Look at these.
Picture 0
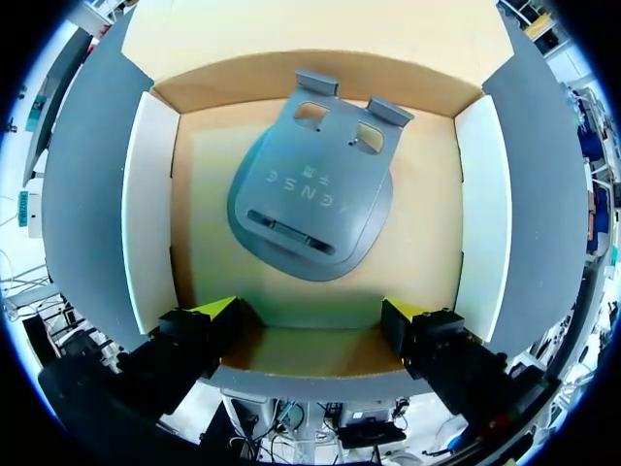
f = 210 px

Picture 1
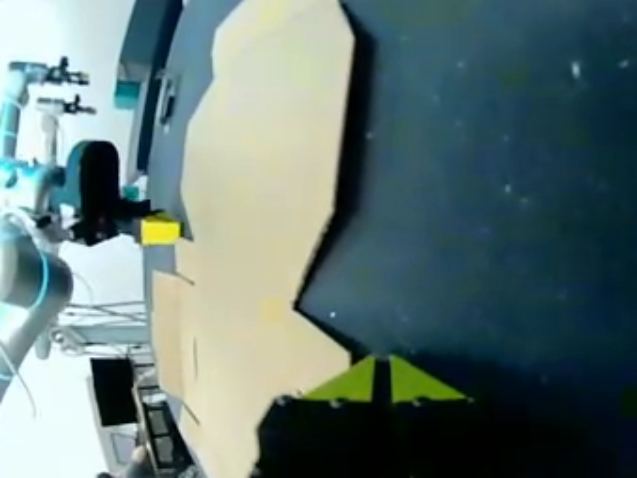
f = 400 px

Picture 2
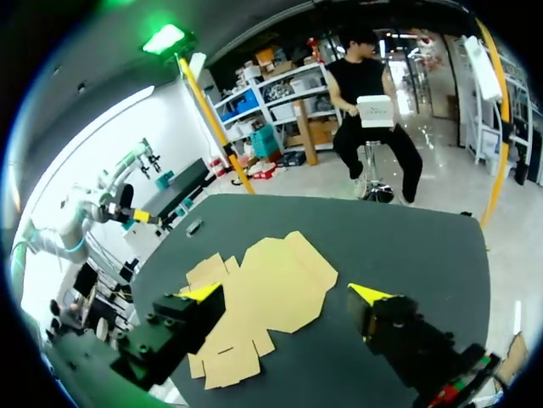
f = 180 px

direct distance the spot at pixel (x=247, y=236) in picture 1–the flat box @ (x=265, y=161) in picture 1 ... 4 centimetres
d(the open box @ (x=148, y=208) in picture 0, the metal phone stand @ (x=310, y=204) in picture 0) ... 10 centimetres
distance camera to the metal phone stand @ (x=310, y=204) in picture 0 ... 9 centimetres
